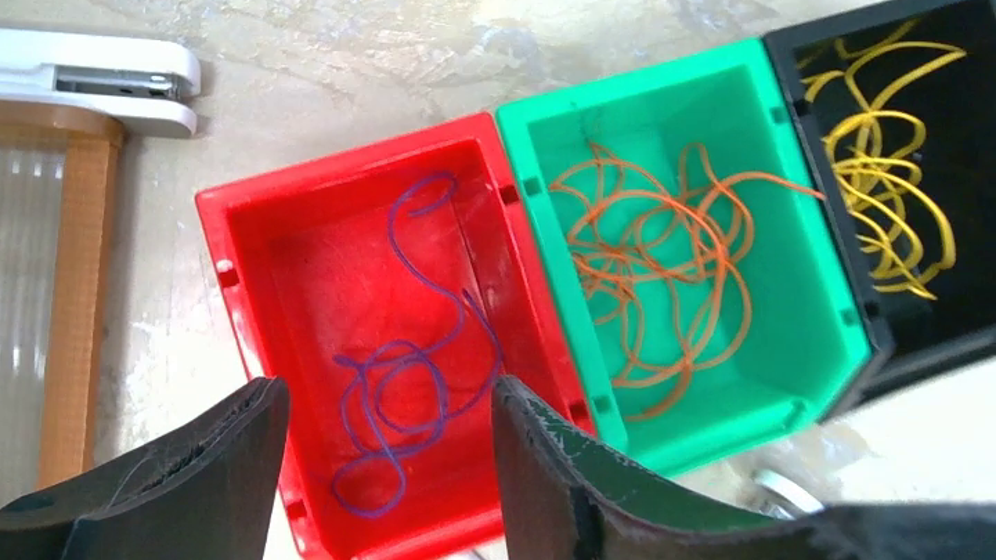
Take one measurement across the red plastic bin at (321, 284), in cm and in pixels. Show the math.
Real size ≈ 17.4 cm
Edges: (346, 151), (462, 551)
Size in the image = √((462 - 346)² + (551 - 151)²) = 416 px
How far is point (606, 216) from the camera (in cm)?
31.5
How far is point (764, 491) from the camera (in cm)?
31.0
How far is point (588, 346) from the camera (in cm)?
23.1
